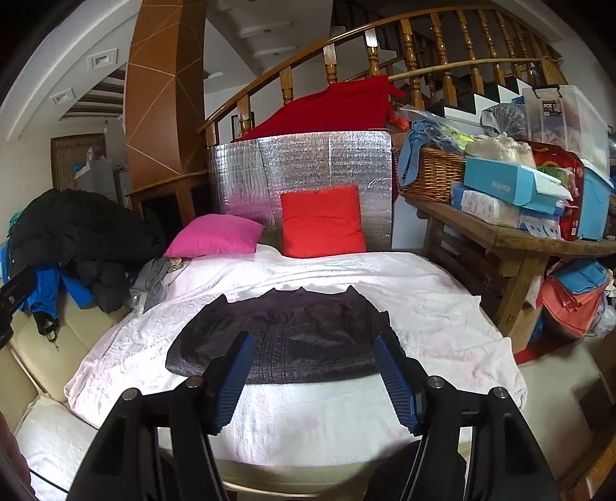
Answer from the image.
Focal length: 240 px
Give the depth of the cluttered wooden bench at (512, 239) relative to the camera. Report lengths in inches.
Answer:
18.2 inches
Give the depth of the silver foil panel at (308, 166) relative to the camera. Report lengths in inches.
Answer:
46.1 inches
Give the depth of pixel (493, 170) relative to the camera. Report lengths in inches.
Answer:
19.9 inches
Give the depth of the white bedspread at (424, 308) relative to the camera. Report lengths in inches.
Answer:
24.8 inches
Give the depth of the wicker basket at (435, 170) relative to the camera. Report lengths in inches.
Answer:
29.9 inches
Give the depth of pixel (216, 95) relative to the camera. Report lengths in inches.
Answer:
135.8 inches
